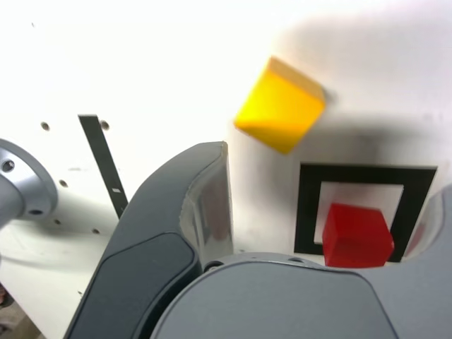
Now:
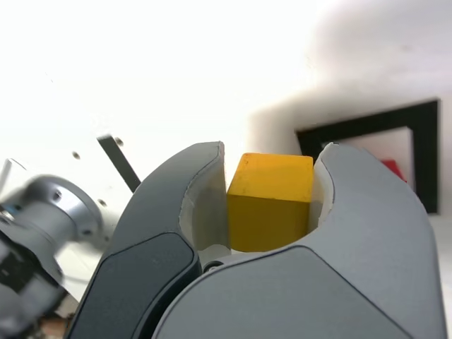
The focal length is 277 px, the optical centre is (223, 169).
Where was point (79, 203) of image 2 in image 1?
[34, 177]
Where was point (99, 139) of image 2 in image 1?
[80, 116]
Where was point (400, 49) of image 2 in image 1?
[422, 116]
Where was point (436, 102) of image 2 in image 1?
[434, 170]
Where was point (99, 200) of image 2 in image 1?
[60, 181]
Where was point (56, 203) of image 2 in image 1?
[6, 173]
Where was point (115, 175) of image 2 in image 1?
[88, 158]
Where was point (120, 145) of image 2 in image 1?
[105, 129]
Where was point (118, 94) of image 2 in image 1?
[119, 75]
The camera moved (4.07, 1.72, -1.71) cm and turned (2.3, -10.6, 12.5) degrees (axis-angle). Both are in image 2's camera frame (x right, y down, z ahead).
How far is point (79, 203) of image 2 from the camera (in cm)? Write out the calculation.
Same point in image 1: (34, 177)
Lens distortion: small
Corrected for the turn = (34, 177) rotated by (-2.3, 10.6, -12.5) degrees = (107, 219)
Shift in x = 107 - 79 = 28 px
Pixels from centre = 107 - 223 = -116 px
Depth = (focal length * move right - pixels from centre * move ahead) / shift = (277 * 4.07 - (-116) * (-1.71)) / 28 = (1127.39 - 198.36) / 28 = 929.03 / 28 = 33.2 cm
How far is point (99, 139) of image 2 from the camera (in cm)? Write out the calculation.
Same point in image 1: (80, 116)
Lens distortion: small
Corrected for the turn = (80, 116) rotated by (-2.3, 10.6, -12.5) degrees = (134, 155)
Shift in x = 134 - 99 = 35 px
Pixels from centre = 134 - 223 = -89 px
Depth = (focal length * move right - pixels from centre * move ahead) / shift = (277 * 4.07 - (-89) * (-1.71)) / 35 = (1127.39 - 152.19) / 35 = 975.2 / 35 = 27.9 cm
